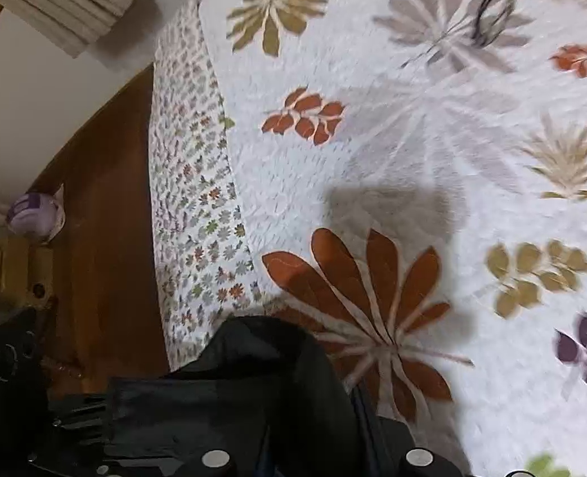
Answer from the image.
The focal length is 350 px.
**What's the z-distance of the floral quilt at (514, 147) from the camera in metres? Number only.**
0.242

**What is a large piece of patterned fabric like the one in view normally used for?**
It is normally used to cover a surface such as a bed or table.

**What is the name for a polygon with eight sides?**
An octagon

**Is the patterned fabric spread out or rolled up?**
Spread out

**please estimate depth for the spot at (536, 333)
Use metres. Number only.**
0.206

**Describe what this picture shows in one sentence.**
A pale fabric printed with colourful leaves and flowers is seen from above, with a brown surface to the left and black gripper parts at the bottom.

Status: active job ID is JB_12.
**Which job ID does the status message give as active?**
The active job ID is JB_12.

